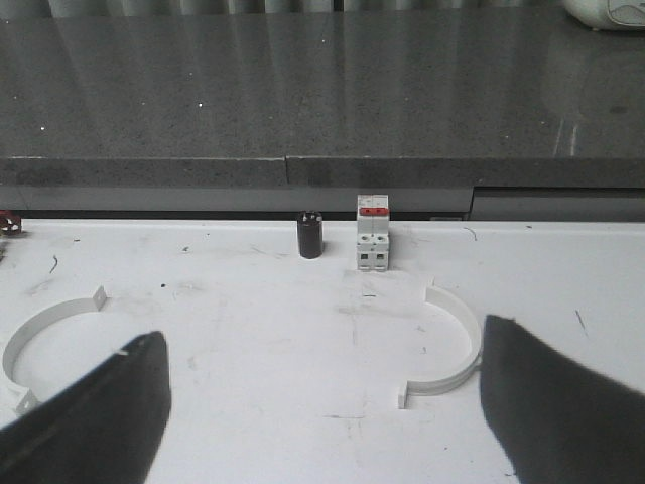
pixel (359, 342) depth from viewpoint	48.7 cm.
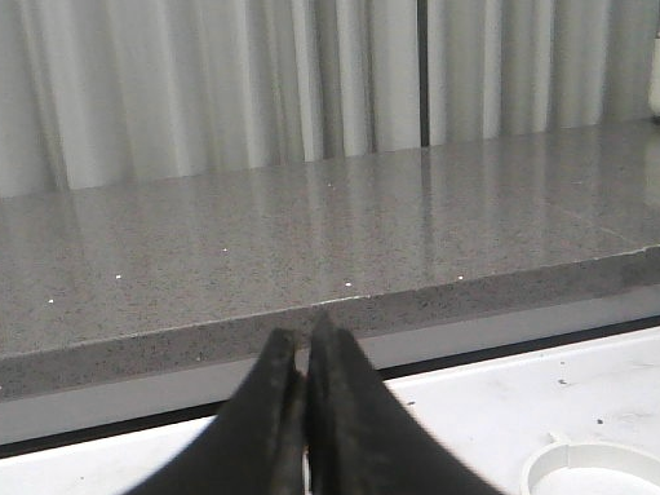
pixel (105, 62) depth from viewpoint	110.7 cm.
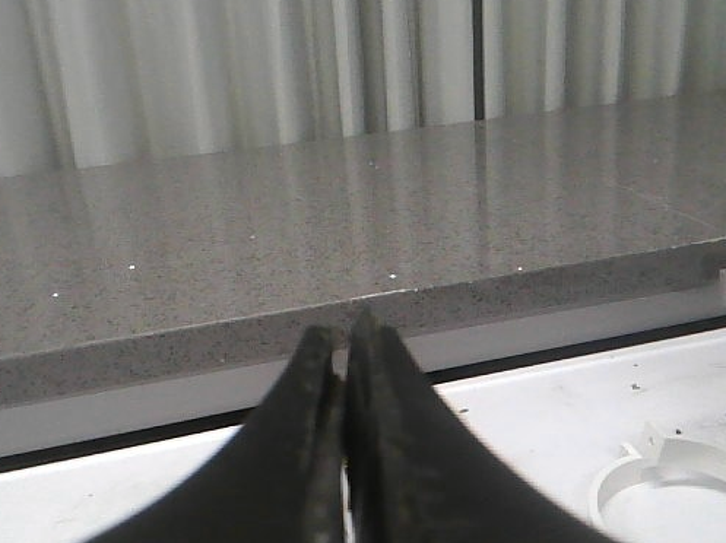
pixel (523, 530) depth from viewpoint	6.3 cm.
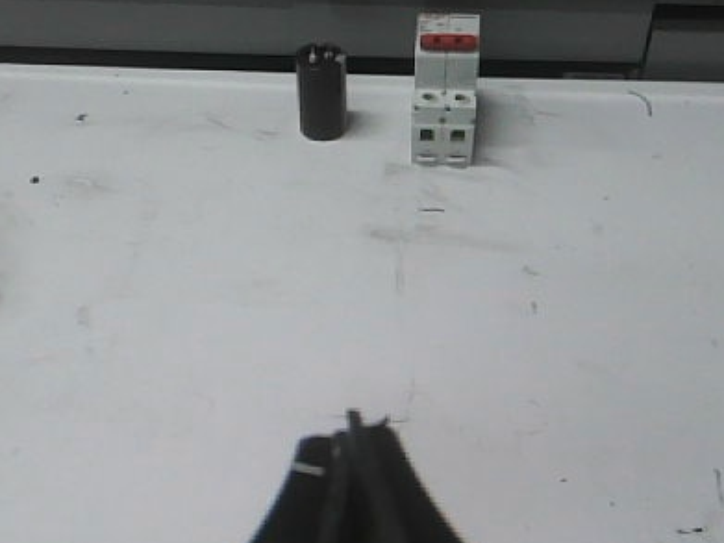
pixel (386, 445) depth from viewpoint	10.9 cm.
